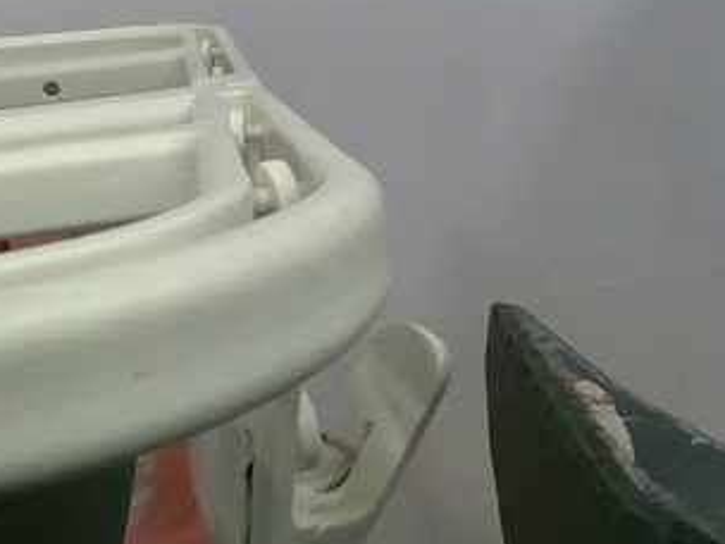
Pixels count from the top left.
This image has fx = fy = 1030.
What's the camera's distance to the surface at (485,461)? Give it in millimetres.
668 mm
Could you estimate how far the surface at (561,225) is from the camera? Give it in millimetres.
620 mm
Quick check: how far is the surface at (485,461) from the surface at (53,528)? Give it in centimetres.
58.7 cm
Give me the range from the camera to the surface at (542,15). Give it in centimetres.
56.9 cm
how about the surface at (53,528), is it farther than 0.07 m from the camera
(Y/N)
Y
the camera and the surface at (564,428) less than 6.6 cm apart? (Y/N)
N
